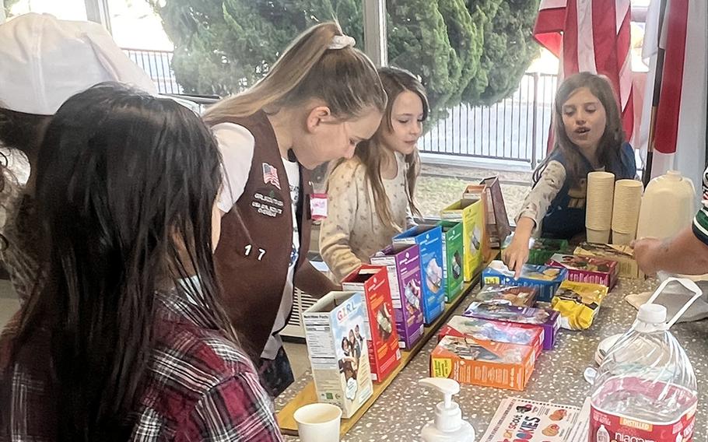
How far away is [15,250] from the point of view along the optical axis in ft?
3.23

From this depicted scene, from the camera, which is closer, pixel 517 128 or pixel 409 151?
pixel 409 151

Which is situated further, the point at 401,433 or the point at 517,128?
the point at 517,128

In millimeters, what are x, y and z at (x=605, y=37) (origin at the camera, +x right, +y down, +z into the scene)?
(857, -624, 2453)

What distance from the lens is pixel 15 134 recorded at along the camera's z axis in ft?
3.51

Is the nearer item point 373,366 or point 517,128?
point 373,366

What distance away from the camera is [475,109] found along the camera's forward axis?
10.8 feet

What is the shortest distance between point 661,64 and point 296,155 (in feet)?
4.26

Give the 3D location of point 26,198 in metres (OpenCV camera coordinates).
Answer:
(-0.41, -0.03, 0.91)

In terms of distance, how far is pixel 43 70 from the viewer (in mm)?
1140

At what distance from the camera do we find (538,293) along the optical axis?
151 cm

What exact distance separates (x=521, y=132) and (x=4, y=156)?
8.55ft

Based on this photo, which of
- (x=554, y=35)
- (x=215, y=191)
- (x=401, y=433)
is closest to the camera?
(x=215, y=191)

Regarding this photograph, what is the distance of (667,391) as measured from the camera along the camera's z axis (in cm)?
98

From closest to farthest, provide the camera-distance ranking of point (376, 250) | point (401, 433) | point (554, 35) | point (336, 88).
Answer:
point (401, 433) < point (336, 88) < point (376, 250) < point (554, 35)

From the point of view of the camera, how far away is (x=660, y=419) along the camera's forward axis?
36.0 inches

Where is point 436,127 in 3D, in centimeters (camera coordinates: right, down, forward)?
(39, -44, 337)

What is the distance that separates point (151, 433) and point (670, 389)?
685mm

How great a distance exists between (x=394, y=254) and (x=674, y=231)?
0.78 meters

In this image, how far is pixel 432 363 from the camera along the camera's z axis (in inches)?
48.7

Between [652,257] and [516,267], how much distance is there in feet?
0.94

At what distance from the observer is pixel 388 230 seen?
202 cm

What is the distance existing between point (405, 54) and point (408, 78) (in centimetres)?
118
